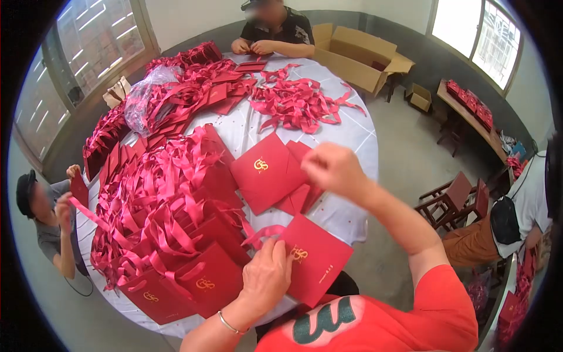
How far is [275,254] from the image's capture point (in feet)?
0.903

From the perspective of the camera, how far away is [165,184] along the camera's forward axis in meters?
0.299

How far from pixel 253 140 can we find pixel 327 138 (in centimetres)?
20.8

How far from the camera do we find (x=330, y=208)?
38.6cm

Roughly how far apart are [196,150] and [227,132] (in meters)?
0.171

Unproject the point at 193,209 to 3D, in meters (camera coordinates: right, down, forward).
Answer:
(-0.142, 0.048, 0.250)

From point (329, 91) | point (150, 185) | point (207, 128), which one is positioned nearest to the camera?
point (150, 185)

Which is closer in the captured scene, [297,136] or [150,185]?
[150,185]

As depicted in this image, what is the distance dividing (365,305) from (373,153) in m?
0.388

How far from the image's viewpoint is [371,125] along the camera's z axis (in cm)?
52.2

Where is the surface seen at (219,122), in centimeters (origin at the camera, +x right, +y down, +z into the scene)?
(-21.6, -18.2, 54.4)

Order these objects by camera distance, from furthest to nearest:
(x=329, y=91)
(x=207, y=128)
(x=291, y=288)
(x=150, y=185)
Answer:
(x=329, y=91), (x=207, y=128), (x=150, y=185), (x=291, y=288)

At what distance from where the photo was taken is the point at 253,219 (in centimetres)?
37.1

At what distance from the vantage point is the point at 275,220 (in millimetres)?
373

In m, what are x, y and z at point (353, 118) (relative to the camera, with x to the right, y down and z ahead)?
(0.219, -0.192, 0.535)

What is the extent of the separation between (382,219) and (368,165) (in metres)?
0.210

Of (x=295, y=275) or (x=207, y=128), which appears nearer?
(x=295, y=275)

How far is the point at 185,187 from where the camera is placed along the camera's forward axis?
25.6 cm

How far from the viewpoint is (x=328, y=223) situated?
36.7 centimetres

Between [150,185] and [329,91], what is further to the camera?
[329,91]

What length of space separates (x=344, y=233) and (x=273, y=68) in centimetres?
77.8

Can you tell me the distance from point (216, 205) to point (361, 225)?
0.981ft

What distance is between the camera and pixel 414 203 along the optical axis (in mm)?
2015
